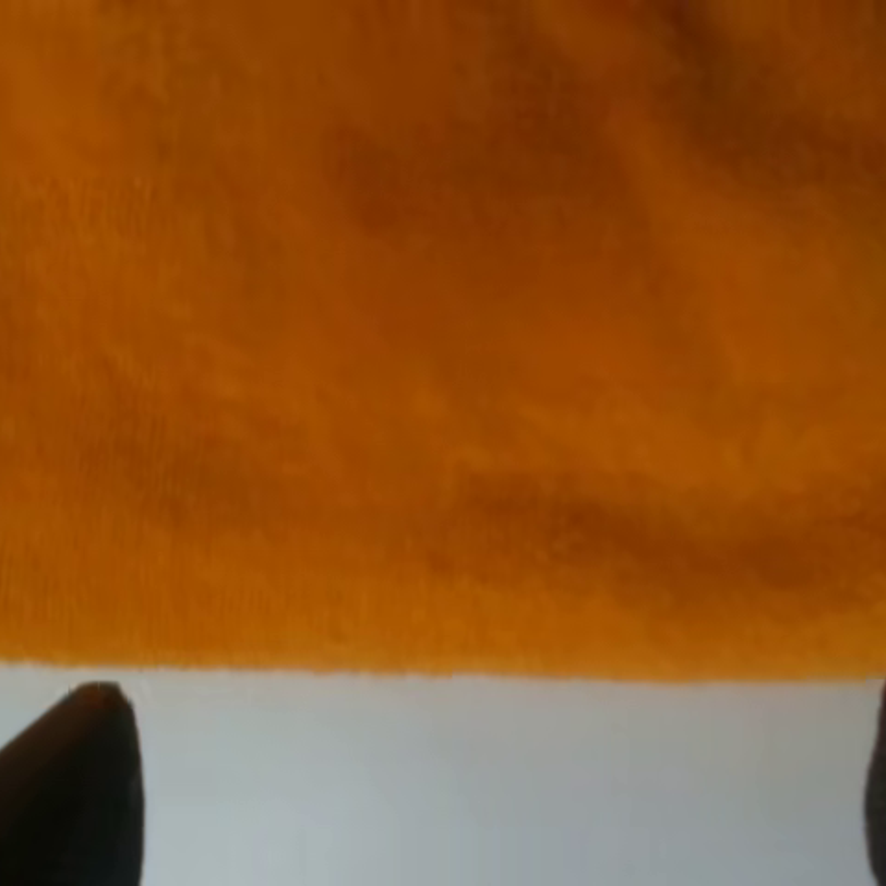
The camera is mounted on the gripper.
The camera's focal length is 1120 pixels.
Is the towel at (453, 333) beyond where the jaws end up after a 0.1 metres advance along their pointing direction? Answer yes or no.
no
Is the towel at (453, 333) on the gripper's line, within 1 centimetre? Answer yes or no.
no
